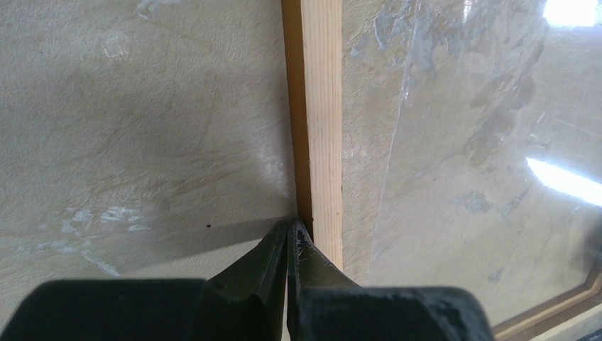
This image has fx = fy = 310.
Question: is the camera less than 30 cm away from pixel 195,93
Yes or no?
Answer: Yes.

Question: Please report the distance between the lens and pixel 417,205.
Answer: Roughly 18.0 cm.

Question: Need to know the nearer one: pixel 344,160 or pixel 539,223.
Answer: Pixel 344,160.

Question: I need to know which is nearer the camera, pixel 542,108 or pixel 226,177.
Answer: Pixel 226,177.

